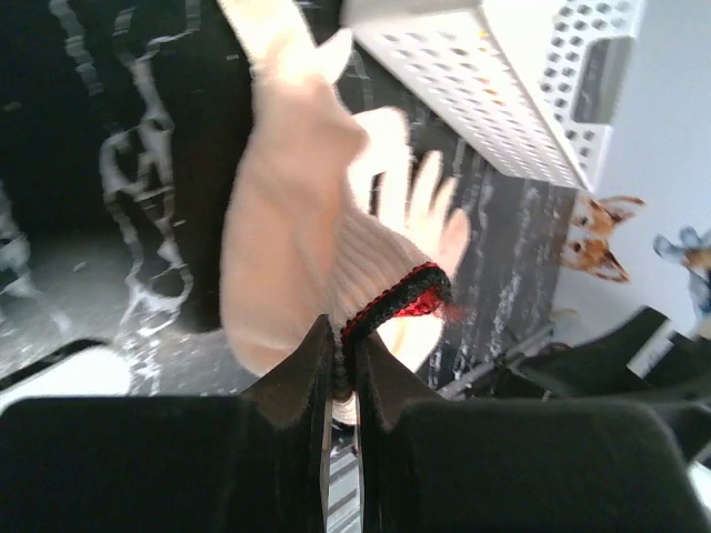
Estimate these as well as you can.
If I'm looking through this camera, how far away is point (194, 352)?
The camera is separated from point (194, 352) by 7.7 inches.
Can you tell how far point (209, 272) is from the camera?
Point (209, 272) lies at roughly 7.5 inches from the camera.
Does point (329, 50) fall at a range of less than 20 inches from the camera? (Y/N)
Y.
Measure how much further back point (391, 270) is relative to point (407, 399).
How much farther point (391, 270) is than point (407, 399) from the camera: 2.1 inches.
